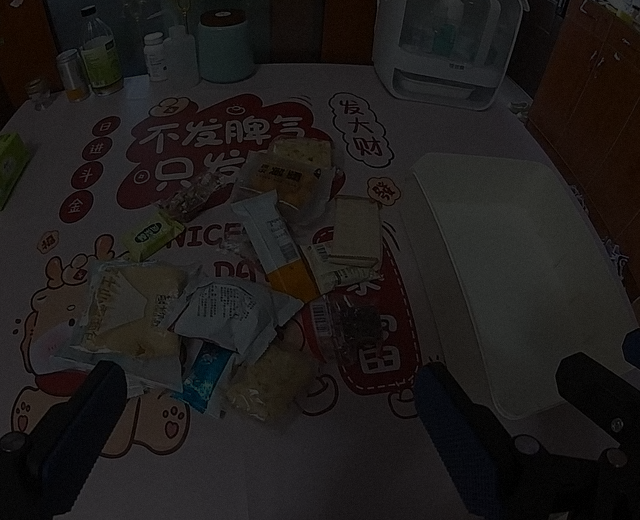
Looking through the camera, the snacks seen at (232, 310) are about 32.7 cm away.
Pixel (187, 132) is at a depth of 53.8 cm.
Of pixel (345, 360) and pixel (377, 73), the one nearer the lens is pixel (345, 360).
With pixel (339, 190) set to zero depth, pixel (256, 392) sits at -19.2 cm.
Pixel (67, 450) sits 6.3 cm from the camera.
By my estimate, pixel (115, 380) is 9.5 cm from the camera.
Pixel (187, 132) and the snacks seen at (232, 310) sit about 35.3 cm from each other.
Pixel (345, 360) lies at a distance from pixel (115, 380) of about 28.3 cm.
